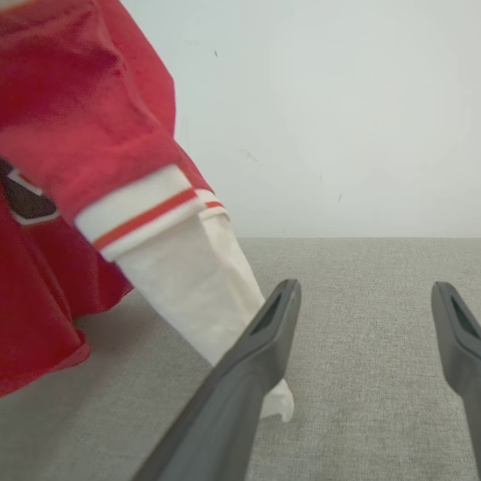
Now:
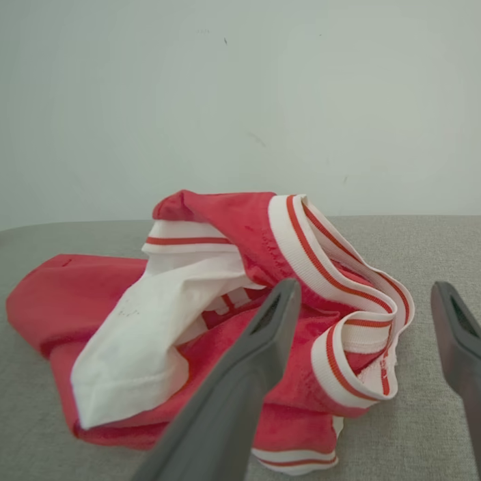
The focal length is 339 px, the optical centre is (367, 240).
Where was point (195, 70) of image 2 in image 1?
[183, 85]
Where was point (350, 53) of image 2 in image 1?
[344, 68]
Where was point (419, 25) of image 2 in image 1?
[416, 40]
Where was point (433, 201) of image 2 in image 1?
[431, 219]
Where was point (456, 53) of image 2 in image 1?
[454, 69]
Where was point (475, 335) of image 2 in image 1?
on the gripper
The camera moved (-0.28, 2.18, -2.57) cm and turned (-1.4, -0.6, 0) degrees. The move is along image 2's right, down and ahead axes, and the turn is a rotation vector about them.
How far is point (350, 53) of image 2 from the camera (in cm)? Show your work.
Same point in image 1: (344, 68)
Lens distortion: small
Without the rotation = (344, 68) rotated by (1.4, 0.6, 0) degrees = (347, 58)
Parallax in y = 58 - 53 = 5 px, too small to triangulate
Depth by eye ~ 55.0 cm
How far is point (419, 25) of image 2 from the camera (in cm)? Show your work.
Same point in image 1: (416, 40)
Lens distortion: small
Without the rotation = (416, 40) rotated by (1.4, 0.6, 0) degrees = (420, 28)
Parallax in y = 28 - 25 = 3 px, too small to triangulate
Depth by eye ~ 52.4 cm
